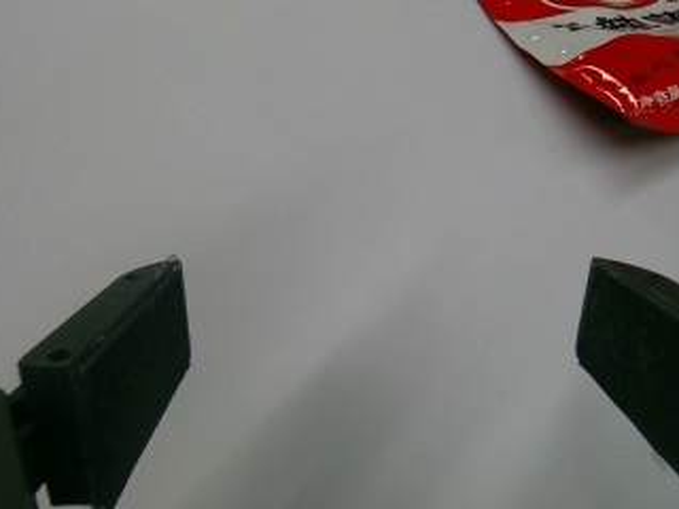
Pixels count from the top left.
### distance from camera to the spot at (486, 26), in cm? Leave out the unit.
26.1

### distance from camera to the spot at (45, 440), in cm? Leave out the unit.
6.3

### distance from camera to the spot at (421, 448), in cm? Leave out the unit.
13.7

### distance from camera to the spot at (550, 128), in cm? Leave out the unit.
21.3

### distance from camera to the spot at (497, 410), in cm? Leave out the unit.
14.3

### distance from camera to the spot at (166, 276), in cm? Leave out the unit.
8.7

